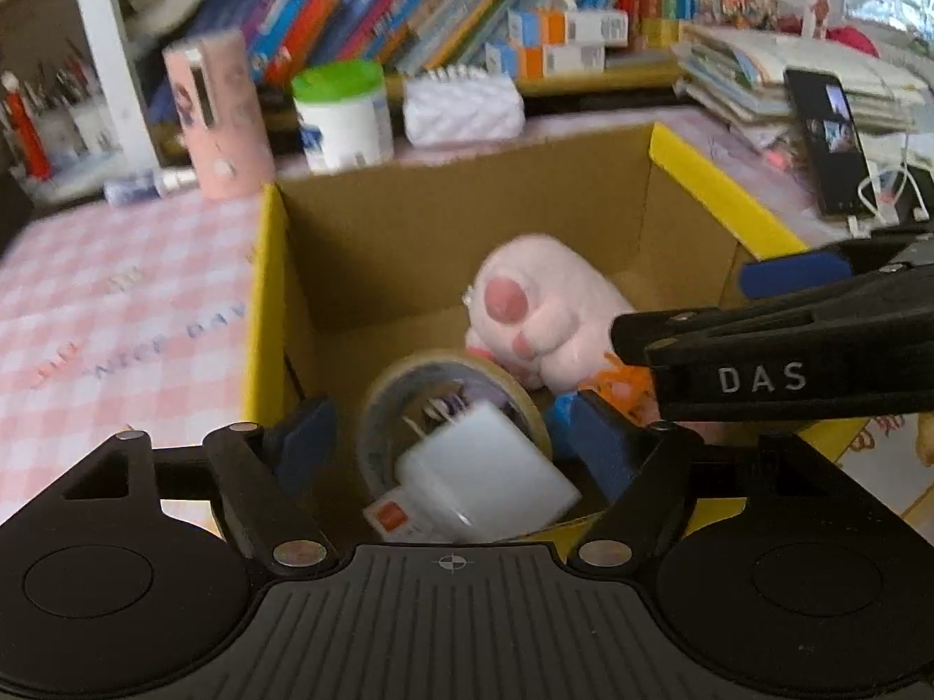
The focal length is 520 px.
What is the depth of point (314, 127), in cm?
48.1
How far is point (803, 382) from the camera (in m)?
0.097
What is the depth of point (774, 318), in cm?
11.1
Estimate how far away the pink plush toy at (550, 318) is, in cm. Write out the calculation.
Physical span ≈ 7.9 cm
Edge pixels: (478, 272), (605, 353)
Span in pixels = sqrt((605 - 478)^2 + (353 - 272)^2) = 151 px
Depth = focal length * physical span / span in pixels = 520 * 7.9 / 151 = 27.2 cm
